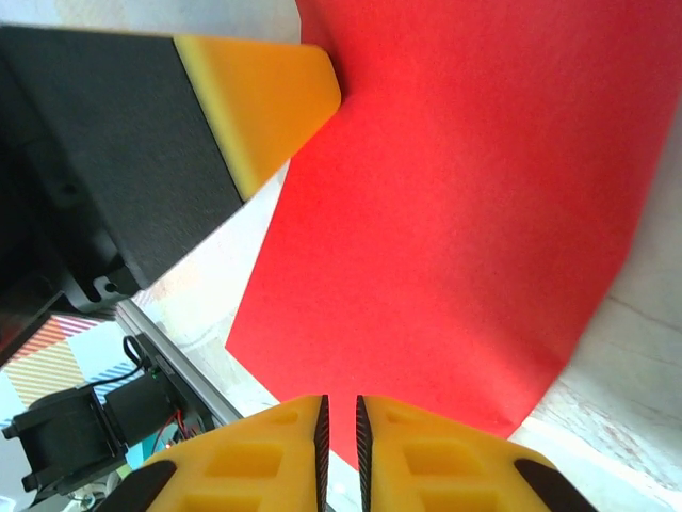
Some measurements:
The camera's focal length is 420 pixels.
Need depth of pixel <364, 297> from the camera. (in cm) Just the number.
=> 13.8
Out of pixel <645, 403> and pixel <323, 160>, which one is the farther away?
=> pixel <323, 160>
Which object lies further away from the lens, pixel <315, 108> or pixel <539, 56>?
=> pixel <315, 108>
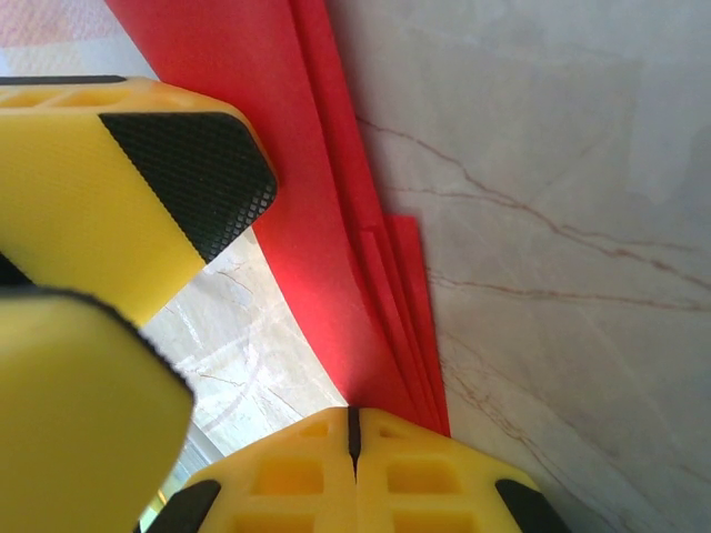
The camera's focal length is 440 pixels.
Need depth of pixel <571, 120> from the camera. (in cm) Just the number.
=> 4.0
